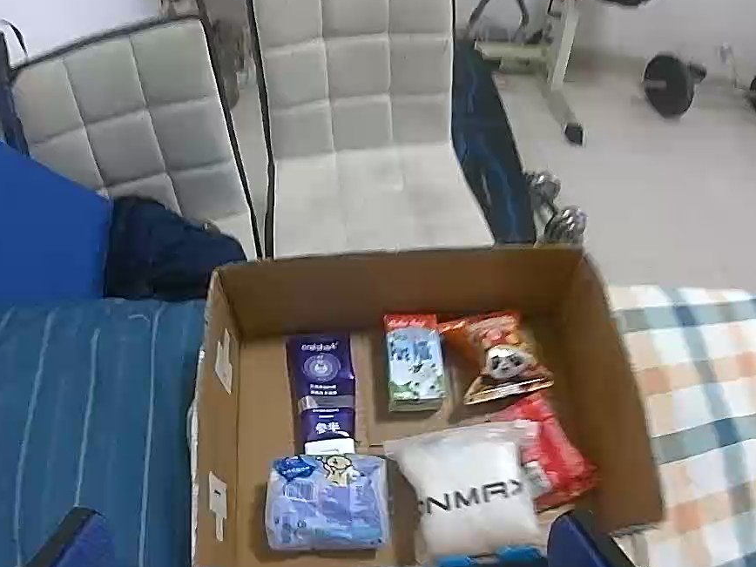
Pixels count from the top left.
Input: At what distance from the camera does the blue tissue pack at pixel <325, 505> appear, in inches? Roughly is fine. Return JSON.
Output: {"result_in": 15}
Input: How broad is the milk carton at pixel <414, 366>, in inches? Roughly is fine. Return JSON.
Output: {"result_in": 2}
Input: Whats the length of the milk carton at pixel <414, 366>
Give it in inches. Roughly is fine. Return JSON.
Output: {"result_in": 4}
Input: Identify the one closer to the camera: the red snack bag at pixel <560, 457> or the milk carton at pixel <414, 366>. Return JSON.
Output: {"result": "red snack bag"}
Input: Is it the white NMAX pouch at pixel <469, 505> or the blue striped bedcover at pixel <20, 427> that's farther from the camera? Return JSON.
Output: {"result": "blue striped bedcover"}
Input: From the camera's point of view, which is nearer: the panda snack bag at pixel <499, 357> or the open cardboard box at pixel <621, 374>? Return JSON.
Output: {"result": "open cardboard box"}
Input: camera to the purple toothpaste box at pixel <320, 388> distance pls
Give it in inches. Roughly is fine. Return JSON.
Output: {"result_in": 19}
